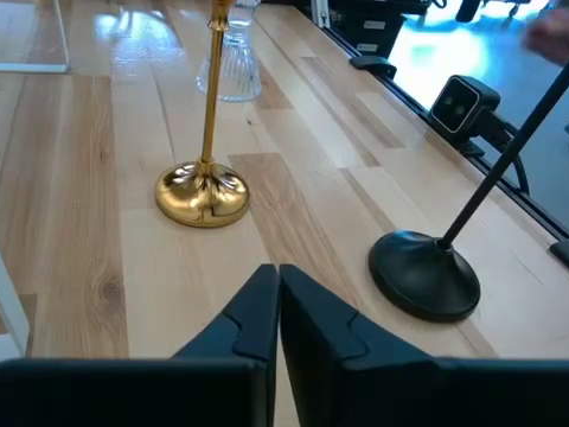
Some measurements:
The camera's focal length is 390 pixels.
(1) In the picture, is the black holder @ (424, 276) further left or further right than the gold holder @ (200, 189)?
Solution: right
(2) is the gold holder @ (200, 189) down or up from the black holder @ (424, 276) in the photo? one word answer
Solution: up
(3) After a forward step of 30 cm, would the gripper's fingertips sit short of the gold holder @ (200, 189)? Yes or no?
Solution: no
